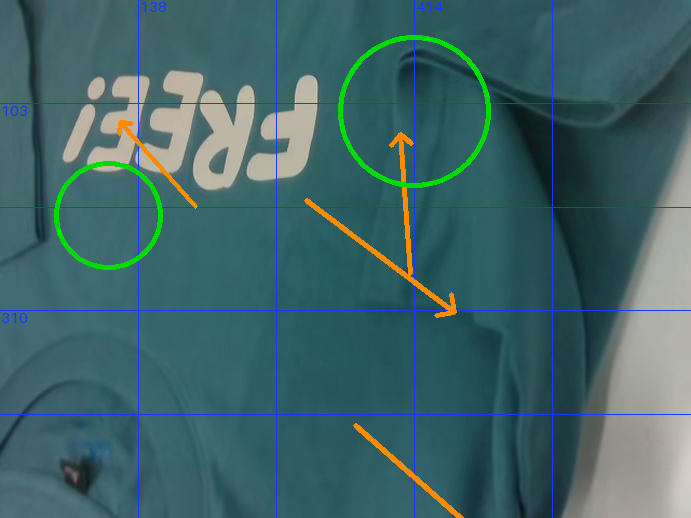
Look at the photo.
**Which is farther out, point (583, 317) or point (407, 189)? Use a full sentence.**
Comparing how far point (583, 317) and point (407, 189) are from the camera, the farther is point (407, 189).

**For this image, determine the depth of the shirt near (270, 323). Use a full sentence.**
The shirt near (270, 323) has a depth from the camera of 27.5 cm.

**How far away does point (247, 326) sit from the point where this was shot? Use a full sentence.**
Seen from the camera, point (247, 326) lies at a depth of 28.1 cm.

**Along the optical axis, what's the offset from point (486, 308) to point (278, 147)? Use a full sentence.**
How much farther point (278, 147) is than point (486, 308) from the camera: 7.3 cm.

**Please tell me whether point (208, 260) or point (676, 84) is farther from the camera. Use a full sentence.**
Comparing point (676, 84) and point (208, 260), the more distant object is point (208, 260).

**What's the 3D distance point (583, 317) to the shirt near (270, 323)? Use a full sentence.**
Point (583, 317) and the shirt near (270, 323) sit about 12.6 cm from each other.

